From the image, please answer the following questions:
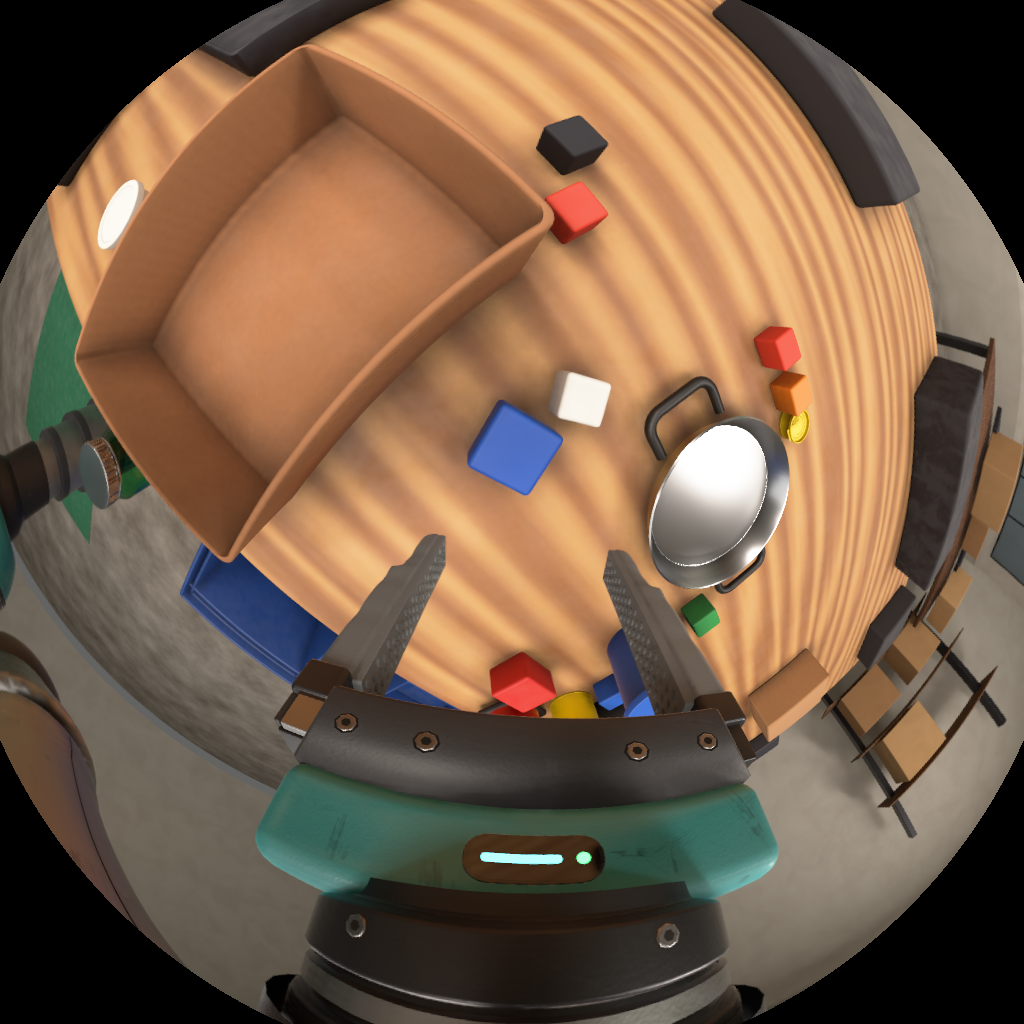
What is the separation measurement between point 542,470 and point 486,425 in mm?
49

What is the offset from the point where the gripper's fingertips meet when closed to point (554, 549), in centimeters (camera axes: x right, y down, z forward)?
(3.1, 1.0, 13.0)

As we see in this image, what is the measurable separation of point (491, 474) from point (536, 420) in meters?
0.048

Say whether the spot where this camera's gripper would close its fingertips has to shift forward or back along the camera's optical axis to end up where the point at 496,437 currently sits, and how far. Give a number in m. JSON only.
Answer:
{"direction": "forward", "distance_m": 0.049}

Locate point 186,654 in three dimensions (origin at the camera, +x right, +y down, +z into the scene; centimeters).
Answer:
(-211.1, 92.4, 131.7)

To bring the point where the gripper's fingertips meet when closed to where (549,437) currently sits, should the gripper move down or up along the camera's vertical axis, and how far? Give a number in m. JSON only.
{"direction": "up", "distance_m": 0.072}

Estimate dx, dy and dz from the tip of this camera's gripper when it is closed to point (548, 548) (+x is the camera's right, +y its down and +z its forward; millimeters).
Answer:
(25, 9, 128)

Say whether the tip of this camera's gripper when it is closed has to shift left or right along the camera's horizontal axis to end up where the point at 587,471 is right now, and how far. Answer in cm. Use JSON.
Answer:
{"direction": "right", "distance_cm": 5.4}

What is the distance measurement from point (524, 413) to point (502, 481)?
0.049 meters

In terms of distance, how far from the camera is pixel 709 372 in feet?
0.784

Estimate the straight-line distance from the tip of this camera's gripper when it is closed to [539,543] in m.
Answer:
0.126

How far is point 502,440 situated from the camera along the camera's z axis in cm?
21.7

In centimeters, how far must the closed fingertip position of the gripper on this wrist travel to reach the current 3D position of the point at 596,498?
13.4

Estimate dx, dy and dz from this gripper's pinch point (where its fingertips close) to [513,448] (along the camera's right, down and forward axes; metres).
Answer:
(-0.006, -0.065, 0.054)

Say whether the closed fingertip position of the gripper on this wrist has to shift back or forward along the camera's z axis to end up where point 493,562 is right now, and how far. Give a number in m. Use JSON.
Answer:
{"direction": "forward", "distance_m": 0.128}

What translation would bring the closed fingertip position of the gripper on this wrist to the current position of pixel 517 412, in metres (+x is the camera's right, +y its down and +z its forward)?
(-0.004, -0.087, 0.045)

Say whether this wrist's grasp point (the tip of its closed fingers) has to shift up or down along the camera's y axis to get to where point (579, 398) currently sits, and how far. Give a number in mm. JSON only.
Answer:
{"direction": "up", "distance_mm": 97}

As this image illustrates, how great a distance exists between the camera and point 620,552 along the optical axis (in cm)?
15.8

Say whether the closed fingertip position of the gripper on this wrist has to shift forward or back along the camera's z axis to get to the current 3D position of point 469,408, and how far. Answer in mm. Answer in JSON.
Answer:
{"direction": "forward", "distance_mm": 67}

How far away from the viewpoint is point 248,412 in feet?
0.662
